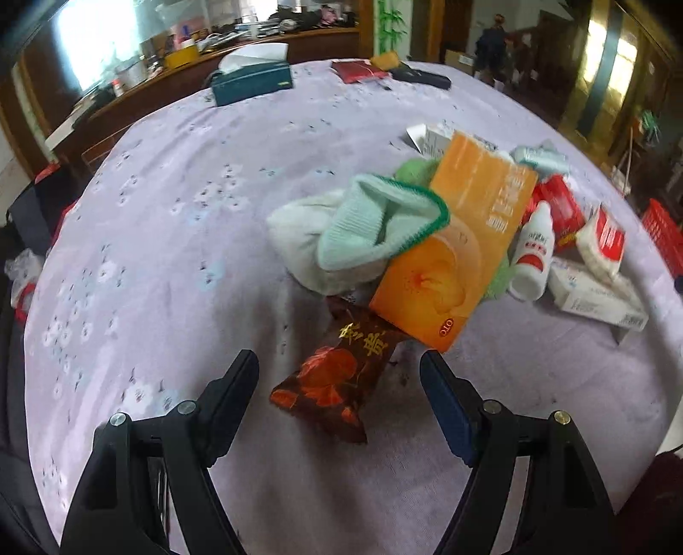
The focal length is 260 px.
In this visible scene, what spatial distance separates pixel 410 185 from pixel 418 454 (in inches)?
5.13

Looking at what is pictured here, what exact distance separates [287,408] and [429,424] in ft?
0.245

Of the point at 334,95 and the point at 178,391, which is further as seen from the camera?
the point at 334,95

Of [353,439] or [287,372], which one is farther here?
[287,372]

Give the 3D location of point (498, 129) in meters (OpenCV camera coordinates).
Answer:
(0.235, -0.229, 0.287)

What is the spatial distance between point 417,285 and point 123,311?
21.7cm

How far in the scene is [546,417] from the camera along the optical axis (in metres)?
0.110

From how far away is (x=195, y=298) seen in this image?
16.4 cm

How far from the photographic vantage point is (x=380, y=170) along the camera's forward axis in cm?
22.4

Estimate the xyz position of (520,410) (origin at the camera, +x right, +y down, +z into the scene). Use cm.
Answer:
(10.8, 7.6, 11.6)

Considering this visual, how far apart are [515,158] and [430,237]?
167 mm

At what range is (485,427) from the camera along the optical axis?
63 mm

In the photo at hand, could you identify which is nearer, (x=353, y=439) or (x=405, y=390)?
(x=353, y=439)

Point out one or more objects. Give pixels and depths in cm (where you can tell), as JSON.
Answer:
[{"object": "long white box", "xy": [593, 290]}, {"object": "dark red snack packet", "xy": [341, 376], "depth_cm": 11.0}, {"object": "pale green sock", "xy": [376, 222], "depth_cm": 10.6}, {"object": "white bottle", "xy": [533, 252], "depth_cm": 13.9}, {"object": "orange box", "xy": [461, 238], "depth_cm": 10.7}]

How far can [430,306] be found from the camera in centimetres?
11.8

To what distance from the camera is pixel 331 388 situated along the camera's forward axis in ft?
0.358

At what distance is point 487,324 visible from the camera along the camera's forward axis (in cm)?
14.6

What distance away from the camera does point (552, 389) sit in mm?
119
